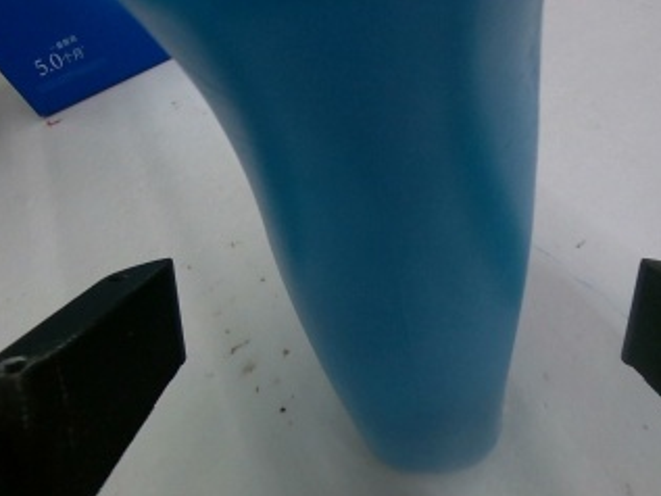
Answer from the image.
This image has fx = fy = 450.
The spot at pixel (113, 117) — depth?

315mm

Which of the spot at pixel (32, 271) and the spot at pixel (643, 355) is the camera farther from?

the spot at pixel (32, 271)

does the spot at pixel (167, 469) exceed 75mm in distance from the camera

yes

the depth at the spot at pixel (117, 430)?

75mm

